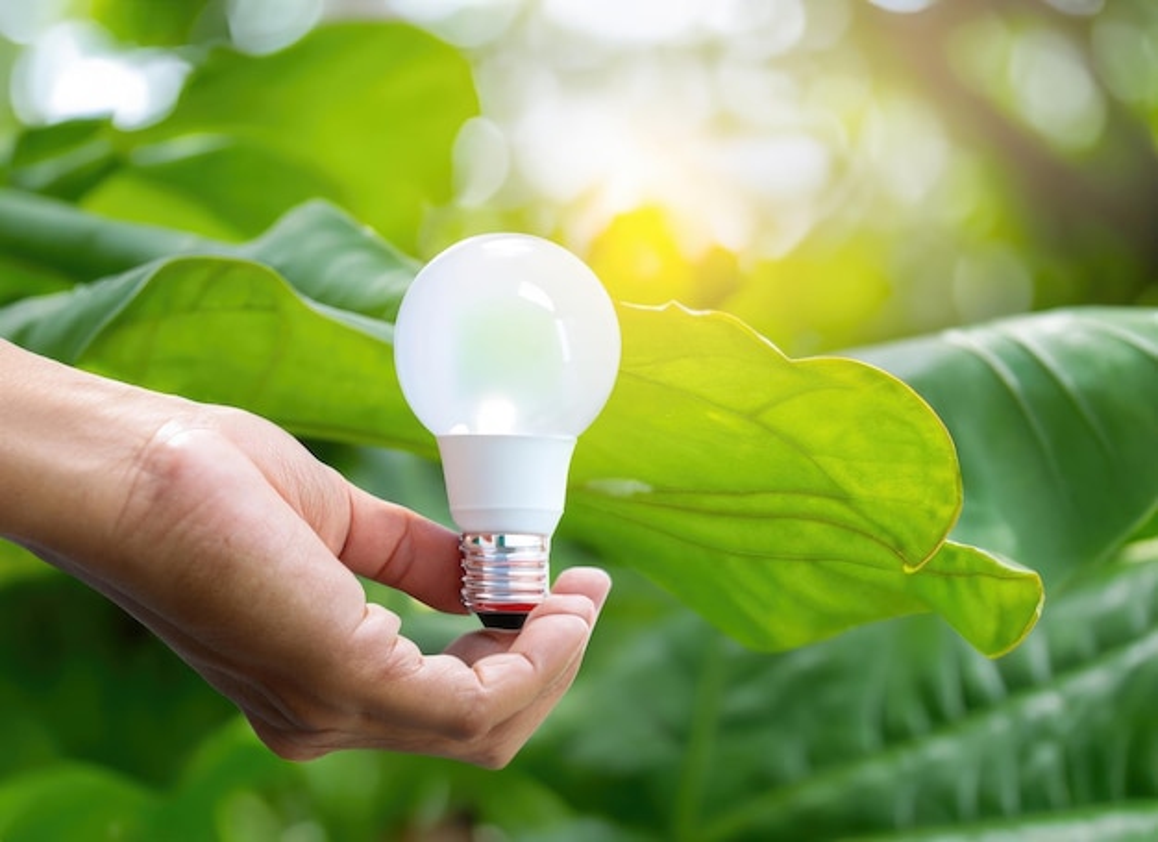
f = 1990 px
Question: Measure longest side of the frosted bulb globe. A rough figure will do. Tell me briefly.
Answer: Probably 108 mm.

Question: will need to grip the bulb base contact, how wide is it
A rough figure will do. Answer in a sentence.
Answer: I'd estimate 27 mm.

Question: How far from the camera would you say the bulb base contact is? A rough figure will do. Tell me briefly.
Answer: 552 mm from the camera.

